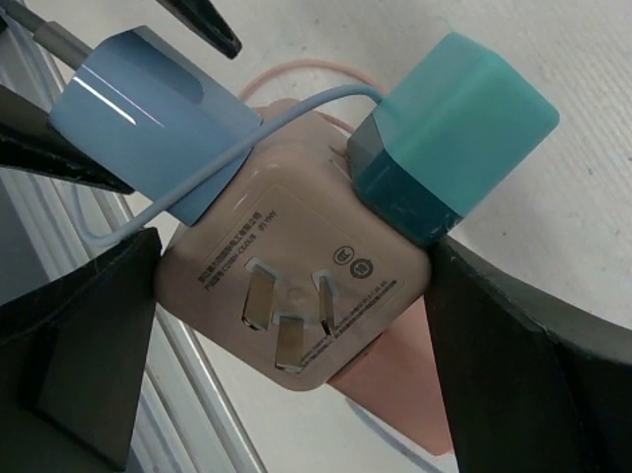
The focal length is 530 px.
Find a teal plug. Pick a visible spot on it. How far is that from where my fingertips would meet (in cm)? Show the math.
Where the fingertips would meet: at (291, 242), depth ≈ 14.9 cm
Teal plug: at (463, 119), depth ≈ 11.7 cm
Ahead = object depth − fingertip depth = 11.7 − 14.9 = -3.2 cm
Right of the fingertips ≈ 3.8 cm
Down from the fingertips ≈ -3.1 cm
Total distance = √(ahead² + right² + down²) = √((-3.2)² + 3.8² + (-3.1)²) = 5.9 cm
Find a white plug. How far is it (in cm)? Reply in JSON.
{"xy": [290, 274], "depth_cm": 13.1}
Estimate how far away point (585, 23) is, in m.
0.24
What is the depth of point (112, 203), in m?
0.35
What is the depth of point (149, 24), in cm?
33.4
